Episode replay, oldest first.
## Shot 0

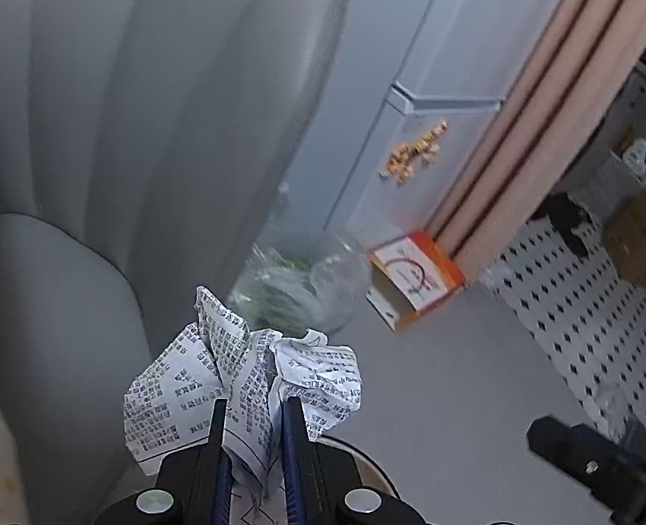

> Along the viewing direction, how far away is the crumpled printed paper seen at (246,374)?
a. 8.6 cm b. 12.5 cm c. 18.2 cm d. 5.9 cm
b
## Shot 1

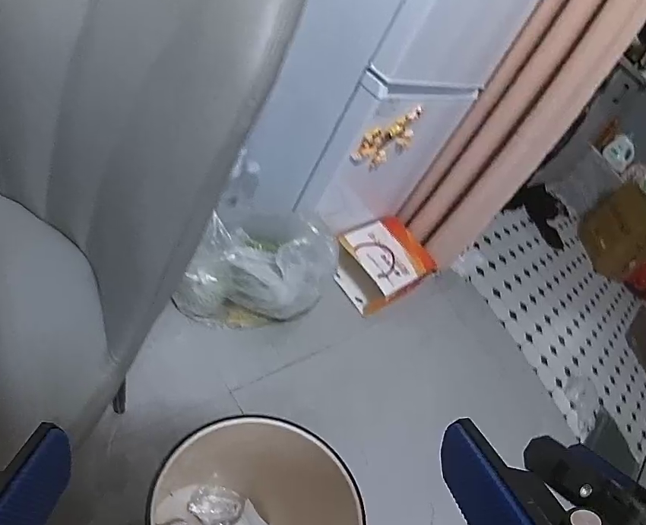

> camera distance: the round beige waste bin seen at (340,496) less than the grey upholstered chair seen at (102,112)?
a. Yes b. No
b
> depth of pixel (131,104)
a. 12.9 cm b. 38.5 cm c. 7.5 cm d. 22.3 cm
b
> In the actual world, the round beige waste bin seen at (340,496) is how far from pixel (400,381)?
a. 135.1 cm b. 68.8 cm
b
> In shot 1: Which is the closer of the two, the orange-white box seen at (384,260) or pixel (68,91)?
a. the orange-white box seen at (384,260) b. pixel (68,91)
b
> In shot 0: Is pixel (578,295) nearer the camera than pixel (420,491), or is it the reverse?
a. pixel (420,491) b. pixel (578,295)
a
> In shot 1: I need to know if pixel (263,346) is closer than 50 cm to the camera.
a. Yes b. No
b
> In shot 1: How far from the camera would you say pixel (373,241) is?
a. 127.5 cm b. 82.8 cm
a
